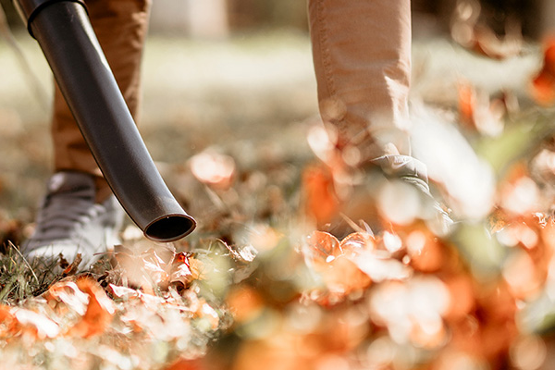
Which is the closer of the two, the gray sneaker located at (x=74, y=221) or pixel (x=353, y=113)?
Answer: pixel (x=353, y=113)
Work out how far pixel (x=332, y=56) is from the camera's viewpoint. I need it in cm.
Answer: around 126 centimetres
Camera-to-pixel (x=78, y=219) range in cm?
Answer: around 149 centimetres
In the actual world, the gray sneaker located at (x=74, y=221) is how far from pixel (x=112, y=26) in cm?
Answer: around 30 centimetres
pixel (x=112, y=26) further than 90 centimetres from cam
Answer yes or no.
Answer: yes
